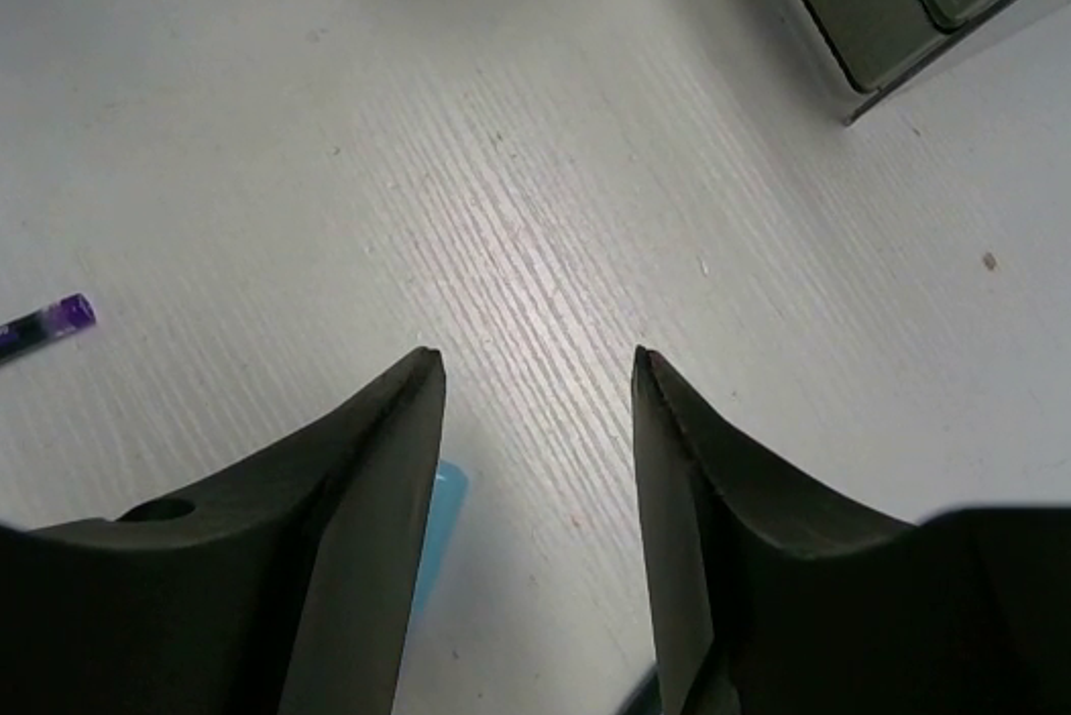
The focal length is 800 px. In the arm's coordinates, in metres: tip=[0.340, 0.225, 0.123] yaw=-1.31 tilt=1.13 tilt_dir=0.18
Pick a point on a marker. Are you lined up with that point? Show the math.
Marker: pixel (70, 314)
Where the gripper would land, going straight down: (489, 412)
Gap right in the image ≈ -0.124 m
Gap up in the image ≈ 0.025 m
Image right, in the arm's axes = (cos(yaw), sin(yaw)) = (cos(-1.31), sin(-1.31)) = (0.258, -0.966)
Image up, in the arm's axes = (-sin(yaw), cos(yaw)) = (0.966, 0.258)
Move = gap right × image right + gap up × image up = -0.124 × (0.258, -0.966) + 0.025 × (0.966, 0.258) = (-0.008, 0.126) m
Target = tip + move = (0.340, 0.225) + (-0.008, 0.126) = (0.332, 0.351) m
Distance to move = √((-0.008)² + 0.126²) = 0.126 m
Lined up (within 0.02 m)? 0.126 ≥ 0.02, so no
